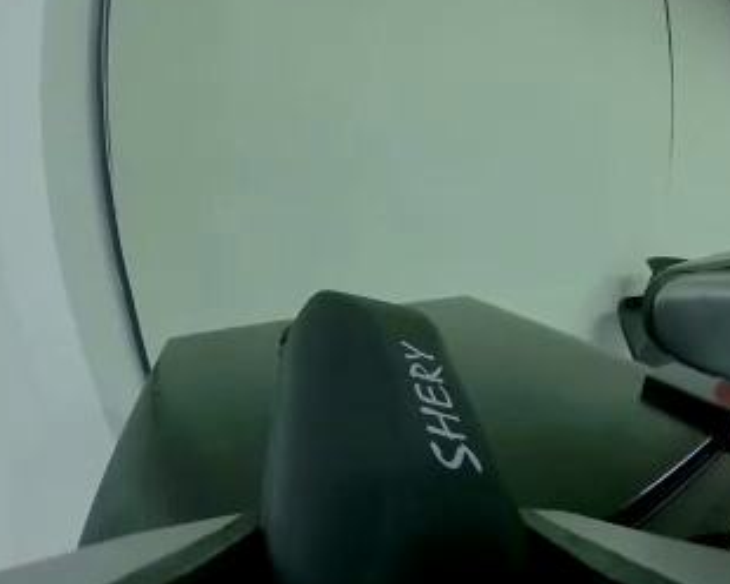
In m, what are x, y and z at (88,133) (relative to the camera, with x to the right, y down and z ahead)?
(-0.496, -0.300, 0.544)

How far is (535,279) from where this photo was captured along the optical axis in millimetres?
996

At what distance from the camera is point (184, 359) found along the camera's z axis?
307mm

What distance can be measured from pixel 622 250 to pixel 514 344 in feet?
3.943

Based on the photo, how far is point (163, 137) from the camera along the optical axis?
628 mm

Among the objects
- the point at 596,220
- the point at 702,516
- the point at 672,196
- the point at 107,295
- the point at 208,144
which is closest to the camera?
the point at 702,516

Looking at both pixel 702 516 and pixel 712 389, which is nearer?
pixel 702 516

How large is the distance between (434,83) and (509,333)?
0.717m

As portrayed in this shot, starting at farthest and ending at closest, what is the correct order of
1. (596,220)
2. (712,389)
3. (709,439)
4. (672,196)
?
(672,196)
(596,220)
(712,389)
(709,439)

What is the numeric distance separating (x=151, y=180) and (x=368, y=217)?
45.3 centimetres

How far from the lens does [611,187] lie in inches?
40.74

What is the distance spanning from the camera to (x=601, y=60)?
0.923 meters

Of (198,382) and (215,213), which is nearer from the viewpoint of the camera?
(198,382)

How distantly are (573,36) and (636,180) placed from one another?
0.550 m

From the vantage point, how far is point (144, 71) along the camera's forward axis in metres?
0.586

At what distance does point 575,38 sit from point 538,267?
2.369ft

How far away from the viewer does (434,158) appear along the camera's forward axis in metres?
0.819

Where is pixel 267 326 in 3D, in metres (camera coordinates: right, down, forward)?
(-0.111, 0.037, 0.396)

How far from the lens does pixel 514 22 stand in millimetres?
805

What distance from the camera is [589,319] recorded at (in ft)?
3.698

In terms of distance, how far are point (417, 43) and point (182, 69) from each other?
19.80 inches

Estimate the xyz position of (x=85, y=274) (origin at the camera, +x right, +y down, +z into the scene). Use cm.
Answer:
(-45.6, -4.1, 50.9)
